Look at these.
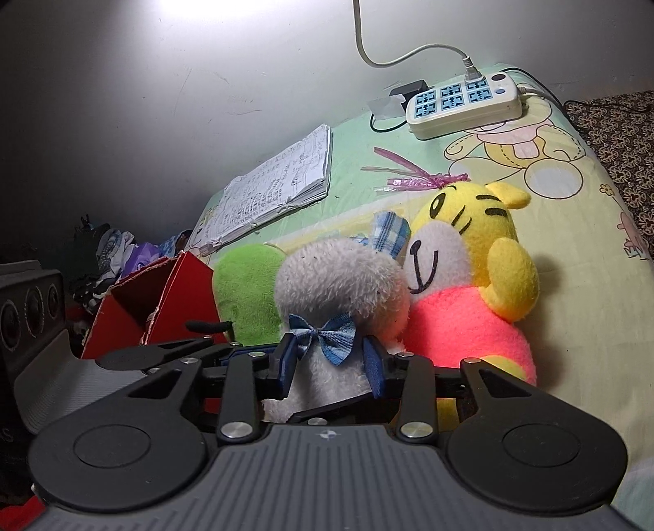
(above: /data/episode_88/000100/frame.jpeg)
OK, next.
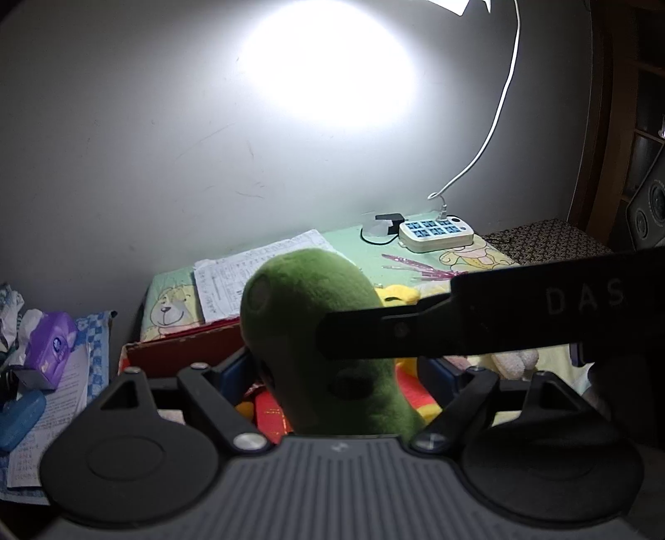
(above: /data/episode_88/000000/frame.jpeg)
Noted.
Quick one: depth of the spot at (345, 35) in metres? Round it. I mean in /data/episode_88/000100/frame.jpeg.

0.41

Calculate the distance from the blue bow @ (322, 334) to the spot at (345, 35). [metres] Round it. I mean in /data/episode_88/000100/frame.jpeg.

0.50

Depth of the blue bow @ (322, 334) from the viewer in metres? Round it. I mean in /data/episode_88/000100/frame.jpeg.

0.14

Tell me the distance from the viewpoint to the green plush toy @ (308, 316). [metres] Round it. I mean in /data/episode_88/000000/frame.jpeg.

0.10

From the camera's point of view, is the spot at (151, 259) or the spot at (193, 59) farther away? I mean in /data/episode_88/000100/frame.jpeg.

spot at (151, 259)

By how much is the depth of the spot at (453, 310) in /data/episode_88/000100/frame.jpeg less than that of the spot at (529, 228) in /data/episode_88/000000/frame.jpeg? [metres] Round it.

0.87

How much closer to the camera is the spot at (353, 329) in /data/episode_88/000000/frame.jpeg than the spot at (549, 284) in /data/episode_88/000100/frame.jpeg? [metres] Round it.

0.10

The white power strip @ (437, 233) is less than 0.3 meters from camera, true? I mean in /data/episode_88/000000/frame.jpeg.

No.

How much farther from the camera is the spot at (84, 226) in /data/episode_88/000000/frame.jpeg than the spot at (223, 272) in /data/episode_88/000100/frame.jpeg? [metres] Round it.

0.23

